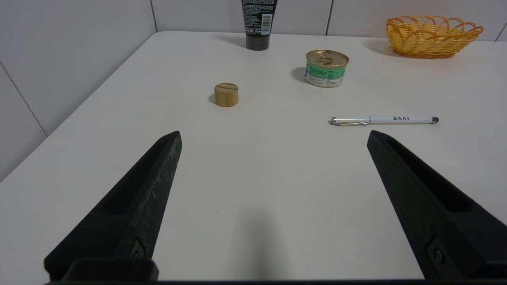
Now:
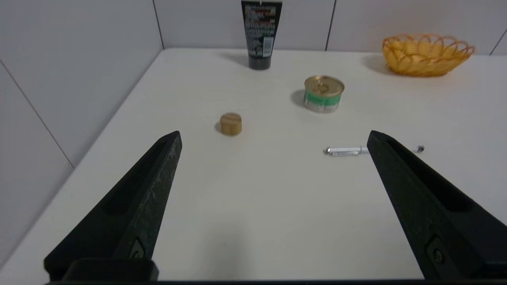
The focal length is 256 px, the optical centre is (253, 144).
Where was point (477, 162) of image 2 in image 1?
[497, 133]
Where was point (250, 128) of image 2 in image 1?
[247, 100]
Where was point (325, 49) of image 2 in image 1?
[326, 33]
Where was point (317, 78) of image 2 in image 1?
[320, 52]
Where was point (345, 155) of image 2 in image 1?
[353, 125]
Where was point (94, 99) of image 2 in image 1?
[76, 67]
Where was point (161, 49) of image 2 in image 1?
[154, 31]
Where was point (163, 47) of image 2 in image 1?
[156, 30]
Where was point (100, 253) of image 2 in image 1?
on the gripper
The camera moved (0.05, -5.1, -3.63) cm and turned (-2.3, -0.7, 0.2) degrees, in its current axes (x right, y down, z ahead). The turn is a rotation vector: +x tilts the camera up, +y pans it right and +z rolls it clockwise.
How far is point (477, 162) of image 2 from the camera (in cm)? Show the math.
Match in image 1: (497, 133)
Lens distortion: small
Corrected for the turn = (497, 133) rotated by (2.3, 0.7, -0.2) degrees = (504, 122)
Parallax in y = 122 − 162 = -40 px
Pixels from centre = 122 − 144 = -22 px
Depth = (focal length × move down − pixels from centre × move ahead) ÷ parallax = (256 × (-5.1) − (-22) × (-3.63)) ÷ (-40) = (-1305.6 − 79.86) ÷ (-40) = -1385.46 ÷ (-40) = 34.6 cm
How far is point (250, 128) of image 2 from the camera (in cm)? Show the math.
Match in image 1: (247, 100)
Lens distortion: small
Corrected for the turn = (247, 100) rotated by (2.3, 0.7, -0.2) degrees = (250, 89)
Parallax in y = 89 − 128 = -39 px
Pixels from centre = 89 − 144 = -55 px
Depth = (focal length × move down − pixels from centre × move ahead) ÷ parallax = (256 × (-5.1) − (-55) × (-3.63)) ÷ (-39) = (-1305.6 − 199.65) ÷ (-39) = -1505.25 ÷ (-39) = 38.6 cm
